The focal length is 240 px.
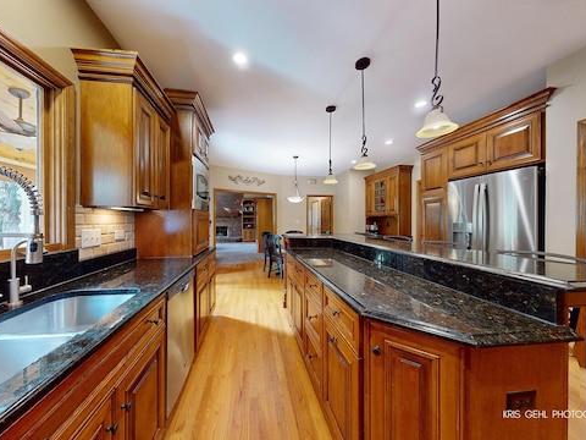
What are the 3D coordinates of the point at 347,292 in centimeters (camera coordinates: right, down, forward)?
(26, 36, 120)

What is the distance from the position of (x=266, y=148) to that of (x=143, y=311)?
4.08 m

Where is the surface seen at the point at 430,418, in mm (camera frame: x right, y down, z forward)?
(471, 697, 865)

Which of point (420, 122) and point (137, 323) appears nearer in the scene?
point (137, 323)

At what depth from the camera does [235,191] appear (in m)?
6.37

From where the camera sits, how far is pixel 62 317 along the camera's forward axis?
3.66ft

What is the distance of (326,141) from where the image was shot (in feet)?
14.1

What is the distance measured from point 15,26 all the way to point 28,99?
355 mm

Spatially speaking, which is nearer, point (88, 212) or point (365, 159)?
point (88, 212)

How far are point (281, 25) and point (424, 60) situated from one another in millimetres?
1326

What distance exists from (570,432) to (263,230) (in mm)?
8484

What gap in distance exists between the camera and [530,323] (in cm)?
88

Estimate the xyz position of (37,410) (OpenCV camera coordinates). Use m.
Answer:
(-0.58, 0.43, 0.49)

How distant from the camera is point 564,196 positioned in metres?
2.26

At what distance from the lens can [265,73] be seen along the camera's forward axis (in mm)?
2298

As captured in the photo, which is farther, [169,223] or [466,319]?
[169,223]

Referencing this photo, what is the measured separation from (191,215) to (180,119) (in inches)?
38.0

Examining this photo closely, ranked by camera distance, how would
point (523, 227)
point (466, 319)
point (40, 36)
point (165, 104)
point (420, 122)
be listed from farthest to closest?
point (420, 122), point (523, 227), point (165, 104), point (40, 36), point (466, 319)

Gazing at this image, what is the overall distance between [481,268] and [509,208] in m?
2.02

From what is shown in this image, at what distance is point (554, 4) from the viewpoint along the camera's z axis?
1.71 m

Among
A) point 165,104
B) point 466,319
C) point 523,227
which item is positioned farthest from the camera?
point 523,227

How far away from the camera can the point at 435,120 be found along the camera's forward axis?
177 cm

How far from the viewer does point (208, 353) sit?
2129 millimetres
